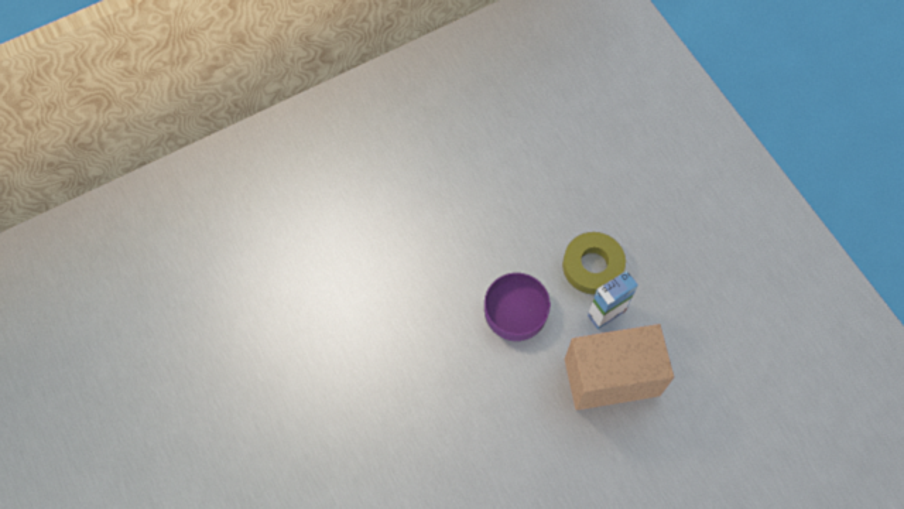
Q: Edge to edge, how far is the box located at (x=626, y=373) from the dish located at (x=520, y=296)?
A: 4.0 centimeters
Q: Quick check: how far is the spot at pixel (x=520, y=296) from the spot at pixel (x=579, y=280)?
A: 7.0 centimeters
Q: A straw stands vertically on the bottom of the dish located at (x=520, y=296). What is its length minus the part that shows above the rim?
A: 2.3 centimeters
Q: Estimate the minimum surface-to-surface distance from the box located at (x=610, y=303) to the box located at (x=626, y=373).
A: 2.8 centimeters
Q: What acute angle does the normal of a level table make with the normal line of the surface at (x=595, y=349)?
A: 0 degrees
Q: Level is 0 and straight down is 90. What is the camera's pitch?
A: 67 degrees
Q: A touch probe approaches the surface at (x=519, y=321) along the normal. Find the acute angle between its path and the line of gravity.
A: 0 degrees
